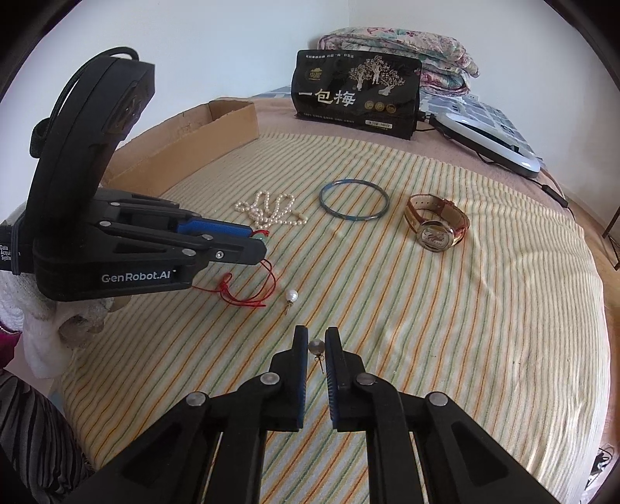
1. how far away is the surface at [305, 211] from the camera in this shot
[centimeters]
around 21.8 centimeters
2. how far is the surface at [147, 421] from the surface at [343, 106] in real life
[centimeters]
around 48.4 centimeters
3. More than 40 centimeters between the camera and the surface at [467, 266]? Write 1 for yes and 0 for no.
0
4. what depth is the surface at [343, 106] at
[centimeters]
around 34.4 centimeters
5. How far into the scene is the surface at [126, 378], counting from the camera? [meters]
around 0.127 meters
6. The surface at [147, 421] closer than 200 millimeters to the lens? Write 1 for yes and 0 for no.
1
